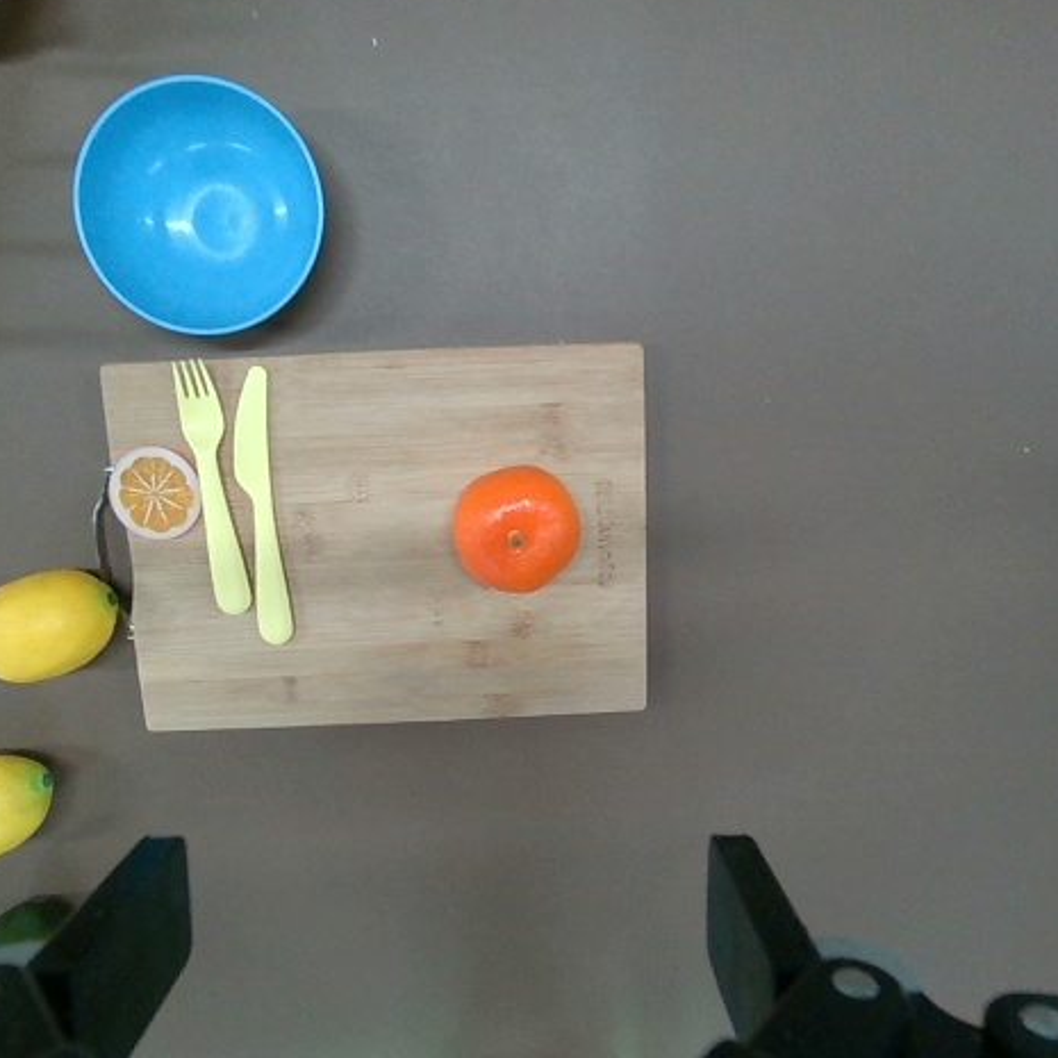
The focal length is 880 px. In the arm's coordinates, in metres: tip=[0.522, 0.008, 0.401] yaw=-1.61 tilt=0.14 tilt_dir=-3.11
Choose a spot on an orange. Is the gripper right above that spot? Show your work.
Orange: pixel (515, 517)
Where the gripper would land: (481, 491)
Error right in the image: about 0.019 m
Error up in the image: about -0.012 m
Image right, in the arm's axes = (cos(yaw), sin(yaw)) = (cos(-1.61), sin(-1.61)) = (-0.039, -0.999)
Image up, in the arm's axes = (-sin(yaw), cos(yaw)) = (0.999, -0.039)
Move = error right * image right + error up * image up = 0.019 * (-0.039, -0.999) + (-0.012) * (0.999, -0.039) = (-0.013, -0.019) m
New position = tip + move = (0.522, 0.008) + (-0.013, -0.019) = (0.509, -0.011) m
Length of the move = sqrt((-0.013)^2 + (-0.019)^2) = 0.023 m
Lined up (within 0.02 m)? 0.023 >= 0.02, so no
